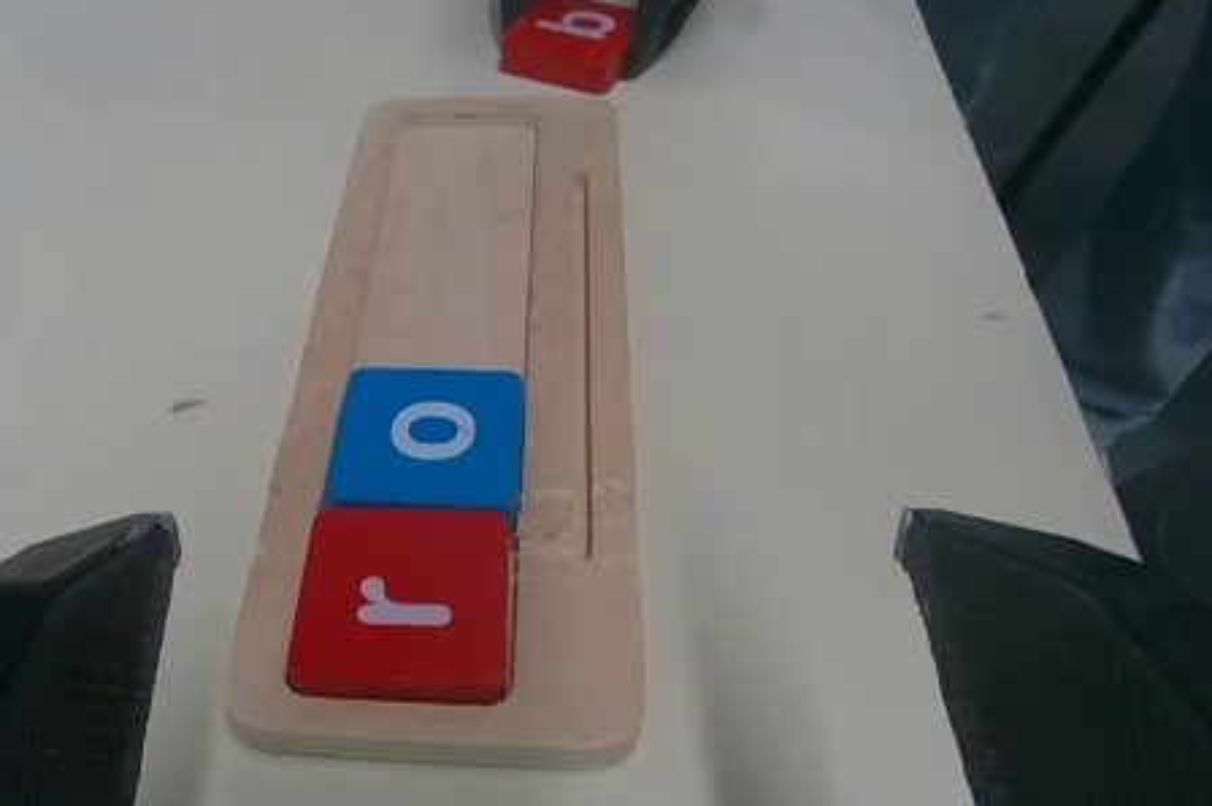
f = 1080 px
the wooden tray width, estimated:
57 millimetres
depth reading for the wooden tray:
209 millimetres
